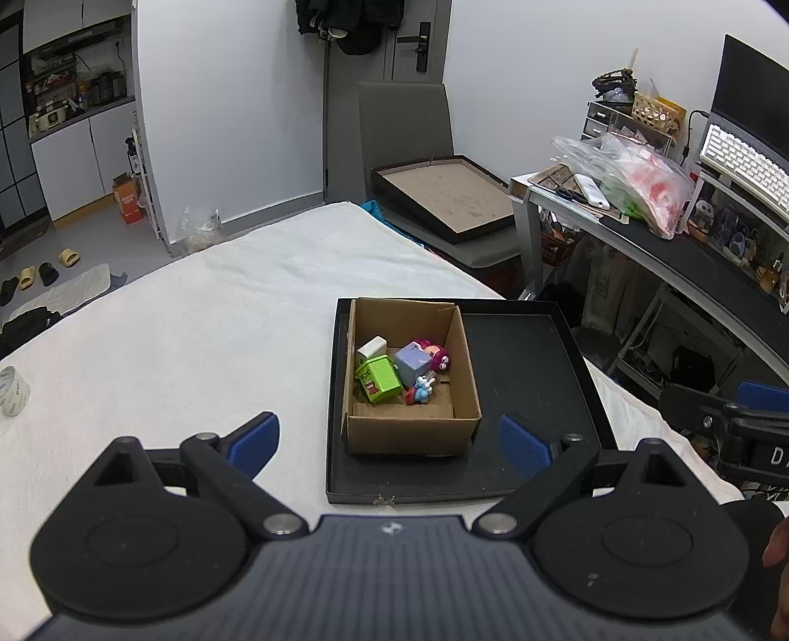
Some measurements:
(1) Compare the lilac cube seen at [413, 364] with the grey chair seen at [410, 133]: which one is closer to the camera?
Solution: The lilac cube.
(2) Compare the white bed cover seen at [197, 321] with the white block seen at [373, 349]: which one is closer to the camera?
Solution: The white block.
(3) Compare the small cardboard box seen at [464, 365] with the shallow black tray seen at [523, 375]: which one is closer to the camera?
Solution: The small cardboard box.
(4) Compare the flat black-framed board seen at [444, 197] with the green cube toy seen at [378, 381]: which one is closer to the camera?
Solution: The green cube toy.
(5) Tell me if the green cube toy seen at [378, 381] is wider than 2 cm. Return a boolean.
Solution: true
